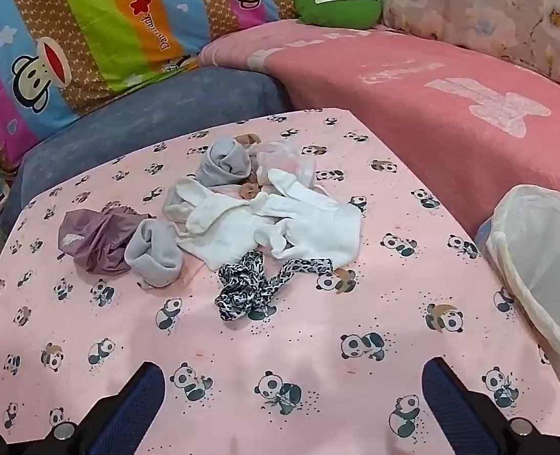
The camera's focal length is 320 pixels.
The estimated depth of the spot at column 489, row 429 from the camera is 2.2 in.
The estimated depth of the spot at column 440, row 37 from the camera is 36.1 in.
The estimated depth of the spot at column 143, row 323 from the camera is 10.3 in.
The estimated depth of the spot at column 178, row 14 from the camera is 32.0 in.
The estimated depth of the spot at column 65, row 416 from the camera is 7.7 in.
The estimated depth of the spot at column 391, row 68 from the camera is 23.0 in.
